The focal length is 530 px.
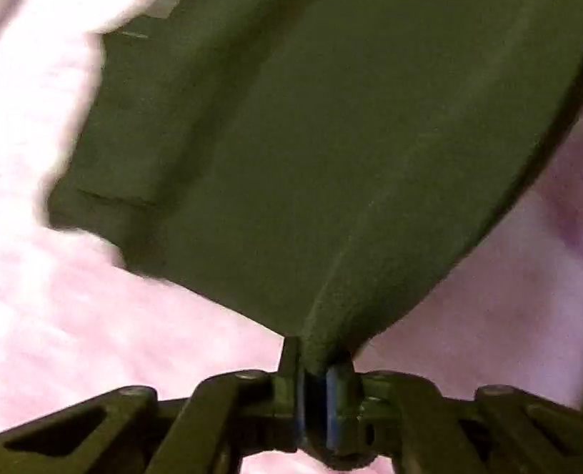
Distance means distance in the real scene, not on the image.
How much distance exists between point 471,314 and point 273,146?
200 mm

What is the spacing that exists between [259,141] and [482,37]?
19.1 centimetres

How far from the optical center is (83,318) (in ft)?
1.471

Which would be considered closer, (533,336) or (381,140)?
(533,336)

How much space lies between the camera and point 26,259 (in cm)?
52.9

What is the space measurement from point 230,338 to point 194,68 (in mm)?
256

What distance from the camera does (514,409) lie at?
0.281 ft

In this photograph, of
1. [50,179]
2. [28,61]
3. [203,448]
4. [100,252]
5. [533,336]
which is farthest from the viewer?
[28,61]

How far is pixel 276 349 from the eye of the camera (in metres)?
0.348

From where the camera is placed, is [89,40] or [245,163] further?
[89,40]

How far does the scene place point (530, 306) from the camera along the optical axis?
29.1 cm

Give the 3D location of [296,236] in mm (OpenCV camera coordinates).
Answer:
(4, -1, 369)

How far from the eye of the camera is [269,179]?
15.68 inches

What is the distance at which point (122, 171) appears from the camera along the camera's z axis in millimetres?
473

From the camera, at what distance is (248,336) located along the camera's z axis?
362mm

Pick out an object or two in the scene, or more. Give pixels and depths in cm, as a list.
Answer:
- dark olive-green garment (343,109): 39.3 cm

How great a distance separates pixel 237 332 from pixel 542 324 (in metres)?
0.203

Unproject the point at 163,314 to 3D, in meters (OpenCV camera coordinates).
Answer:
(-0.100, 0.060, 0.406)
